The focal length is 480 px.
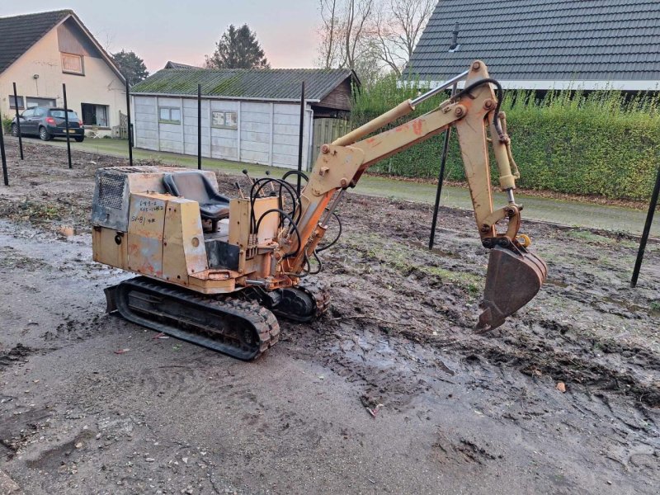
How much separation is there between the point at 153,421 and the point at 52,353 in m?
1.53

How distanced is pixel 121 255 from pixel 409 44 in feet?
106

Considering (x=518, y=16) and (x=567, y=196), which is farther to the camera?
(x=518, y=16)

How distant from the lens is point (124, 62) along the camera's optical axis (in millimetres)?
58156

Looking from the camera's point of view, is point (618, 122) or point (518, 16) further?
point (518, 16)

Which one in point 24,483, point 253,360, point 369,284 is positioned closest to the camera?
point 24,483

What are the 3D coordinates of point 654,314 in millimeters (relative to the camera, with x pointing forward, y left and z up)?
(5875, -3935, -815)

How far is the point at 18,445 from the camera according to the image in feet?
10.1

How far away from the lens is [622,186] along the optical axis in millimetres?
13461

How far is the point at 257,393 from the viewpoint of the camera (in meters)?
3.80

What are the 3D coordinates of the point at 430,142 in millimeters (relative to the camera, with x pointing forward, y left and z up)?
(16109, -3332, 3496)

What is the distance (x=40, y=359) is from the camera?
13.6ft

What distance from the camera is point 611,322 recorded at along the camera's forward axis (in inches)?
217

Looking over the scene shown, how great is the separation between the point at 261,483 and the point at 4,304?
157 inches

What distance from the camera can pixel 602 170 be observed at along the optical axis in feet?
44.7

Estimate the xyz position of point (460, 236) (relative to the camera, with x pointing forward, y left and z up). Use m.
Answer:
(9.36, -2.53, 0.22)

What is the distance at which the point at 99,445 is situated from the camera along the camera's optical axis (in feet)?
10.3

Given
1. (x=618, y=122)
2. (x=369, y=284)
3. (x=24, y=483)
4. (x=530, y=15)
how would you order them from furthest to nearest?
(x=530, y=15) → (x=618, y=122) → (x=369, y=284) → (x=24, y=483)

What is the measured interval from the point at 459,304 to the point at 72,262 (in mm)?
5218

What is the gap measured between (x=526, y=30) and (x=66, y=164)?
16002mm

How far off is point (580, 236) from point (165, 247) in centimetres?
844

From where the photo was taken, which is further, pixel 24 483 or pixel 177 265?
pixel 177 265

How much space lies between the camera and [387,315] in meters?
5.44
